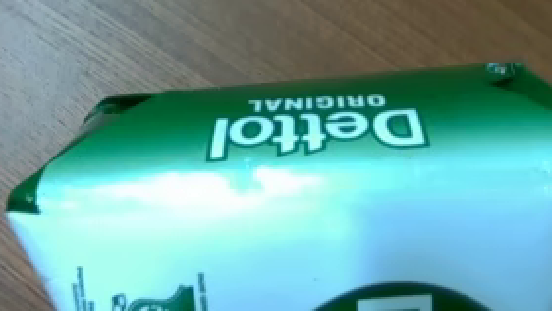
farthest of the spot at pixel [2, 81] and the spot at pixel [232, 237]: the spot at pixel [2, 81]
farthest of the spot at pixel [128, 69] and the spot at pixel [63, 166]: the spot at pixel [128, 69]
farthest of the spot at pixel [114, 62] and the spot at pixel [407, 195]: the spot at pixel [114, 62]
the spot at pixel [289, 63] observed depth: 14.1 inches
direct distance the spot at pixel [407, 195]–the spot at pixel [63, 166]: 1.3 inches
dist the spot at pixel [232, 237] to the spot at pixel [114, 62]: 12.1 inches
